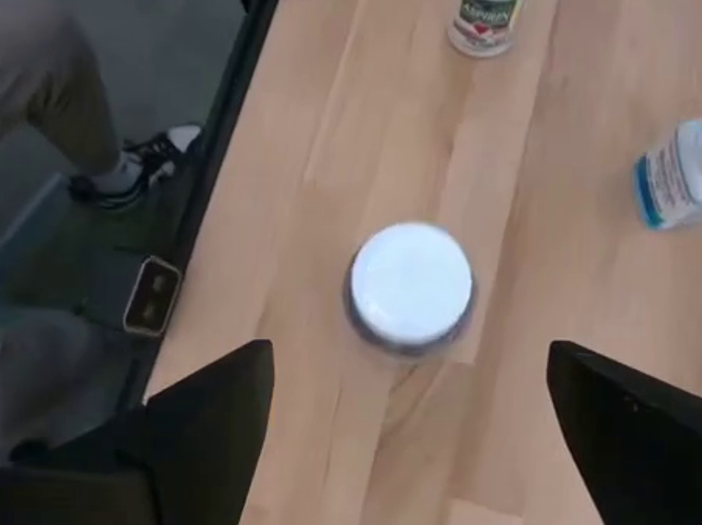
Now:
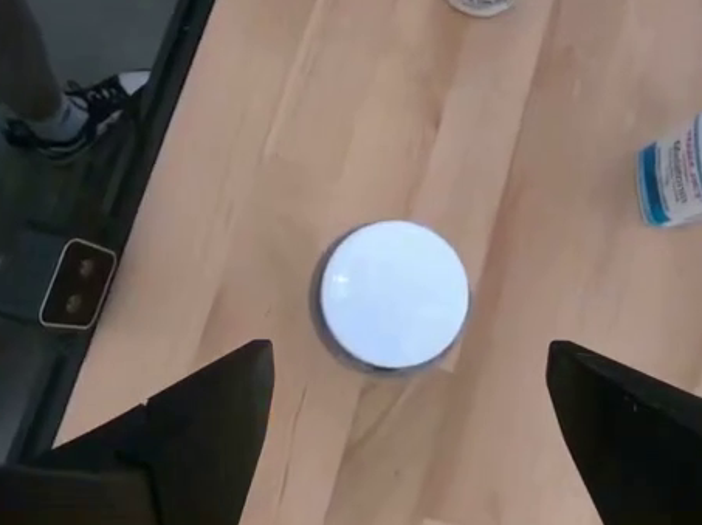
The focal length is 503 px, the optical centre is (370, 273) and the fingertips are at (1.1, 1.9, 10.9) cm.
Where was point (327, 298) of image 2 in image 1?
[357, 294]
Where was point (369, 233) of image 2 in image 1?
[388, 234]
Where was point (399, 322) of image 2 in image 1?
[412, 306]
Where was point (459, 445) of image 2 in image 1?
[483, 431]
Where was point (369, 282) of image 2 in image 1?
[389, 274]
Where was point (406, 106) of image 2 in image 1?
[422, 137]
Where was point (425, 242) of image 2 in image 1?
[433, 240]
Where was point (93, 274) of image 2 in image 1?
[164, 288]
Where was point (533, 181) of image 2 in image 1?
[539, 195]
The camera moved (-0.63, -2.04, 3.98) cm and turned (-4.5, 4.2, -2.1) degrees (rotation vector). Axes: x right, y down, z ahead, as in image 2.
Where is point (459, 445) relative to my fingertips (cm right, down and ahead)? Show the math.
Match in image 1: (483, 431)
Lens distortion: small
With the camera's turn undone = (483, 431) rotated by (4.5, -4.2, 2.1) degrees = (438, 390)
Shift in y = 390 - 445 = -55 px
Pixels from centre = 390 - 273 = 117 px
Depth = (focal length · move down - pixels from centre · move ahead) / shift = (503 · (-2.04) - 117 · 3.98) / (-55) = (-1026.12 - 465.66) / (-55) = -1491.78 / (-55) = 27.1 cm
Right of the camera = (x - centre x) · depth / focal length = (459 - 370) · 27.1 / 503 = 4.8 cm
Down from the camera = (y - centre y) · depth / focal length = (445 - 273) · 27.1 / 503 = 9.3 cm
From the fingertips = (right, down, depth) - fingertips = (4.8, 9.3, 27.1) - (1.1, 1.9, 10.9) = (3.7, 7.4, 16.2) cm
Would closing now pinch that exact spot? no
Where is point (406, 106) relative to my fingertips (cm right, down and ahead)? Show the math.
Match in image 1: (422, 137)
Lens distortion: small
With the camera's turn undone = (422, 137) rotated by (4.5, -4.2, 2.1) degrees = (392, 96)
Shift in x = 392 - 406 = -14 px
Pixels from centre = 392 - 370 = 22 px
Depth = (focal length · move right - pixels from centre · move ahead) / shift = (503 · (-0.63) - 22 · 3.98) / (-14) = (-316.89 - 87.56) / (-14) = -404.45 / (-14) = 28.9 cm
Right of the camera = (x - centre x) · depth / focal length = (406 - 370) · 28.9 / 503 = 2.1 cm
Down from the camera = (y - centre y) · depth / focal length = (106 - 273) · 28.9 / 503 = -9.6 cm
From the fingertips = (right, down, depth) - fingertips = (2.1, -9.6, 28.9) - (1.1, 1.9, 10.9) = (1.0, -11.5, 18.0) cm
Would closing now pinch that exact spot? no
